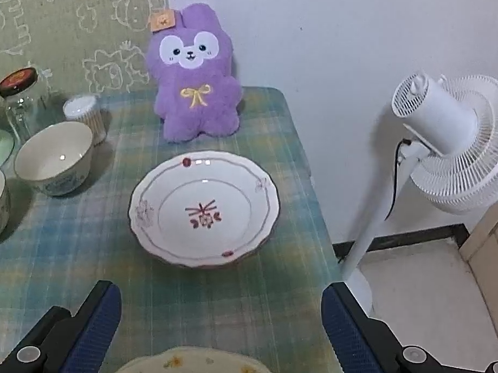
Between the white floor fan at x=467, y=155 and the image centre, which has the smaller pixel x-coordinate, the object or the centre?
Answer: The centre.
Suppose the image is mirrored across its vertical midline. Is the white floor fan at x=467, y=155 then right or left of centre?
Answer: Left.
